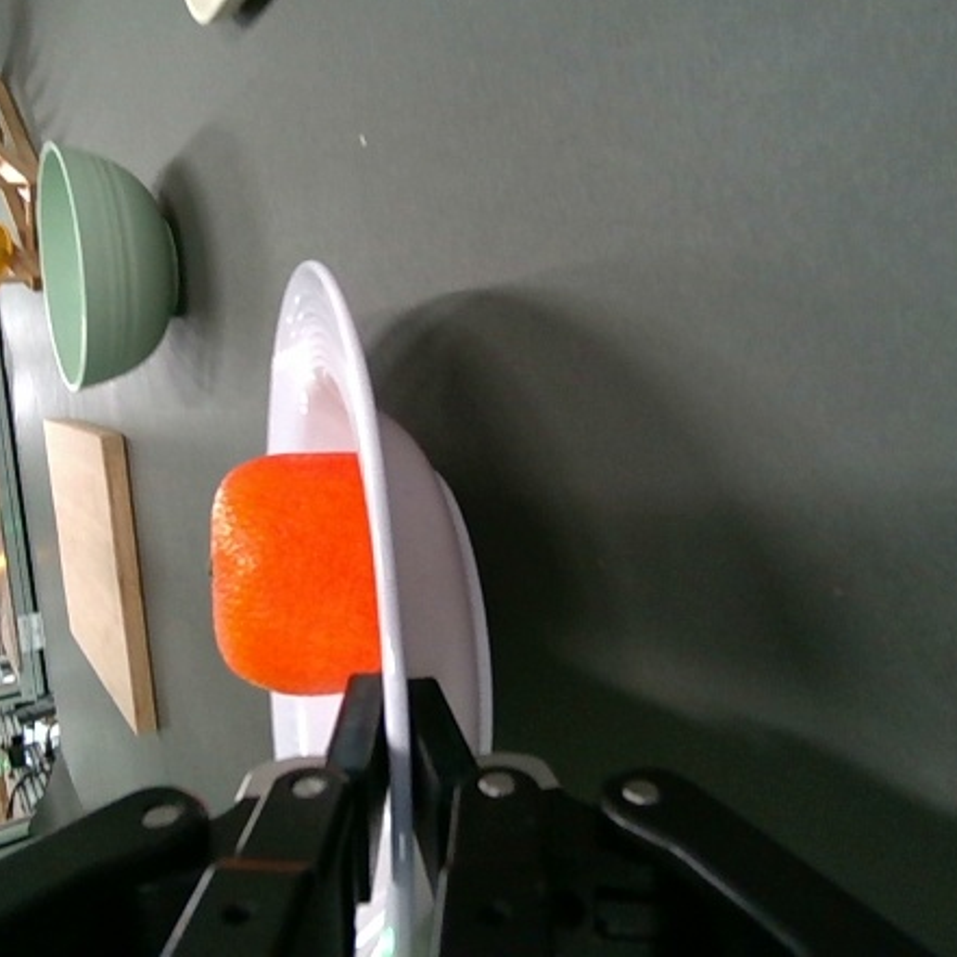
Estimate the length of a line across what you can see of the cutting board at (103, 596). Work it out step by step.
True size: about 24.6 cm
Endpoints: (83, 424), (116, 702)
Apparent size = sqrt((116 - 83)^2 + (702 - 424)^2) = 280 px
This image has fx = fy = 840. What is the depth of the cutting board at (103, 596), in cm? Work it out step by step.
Depth = focal length * true size / apparent size = 840 * 24.6 / 280 = 73.8 cm
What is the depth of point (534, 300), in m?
0.21
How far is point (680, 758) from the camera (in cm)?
18.8
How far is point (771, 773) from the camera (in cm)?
16.8
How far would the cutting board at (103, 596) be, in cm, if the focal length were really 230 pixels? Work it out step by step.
Depth = focal length * true size / apparent size = 230 * 24.6 / 280 = 20.2 cm
